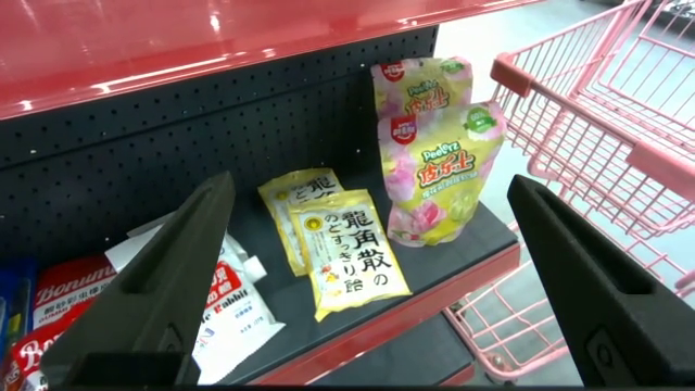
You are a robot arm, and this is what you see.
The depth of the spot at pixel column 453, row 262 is 53.3cm.
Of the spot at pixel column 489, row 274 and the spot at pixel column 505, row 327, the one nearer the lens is the spot at pixel column 489, row 274.
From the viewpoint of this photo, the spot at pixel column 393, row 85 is 55.2cm away.
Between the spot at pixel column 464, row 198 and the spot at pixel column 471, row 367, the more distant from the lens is the spot at pixel column 471, row 367.
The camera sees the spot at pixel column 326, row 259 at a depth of 49.8cm.
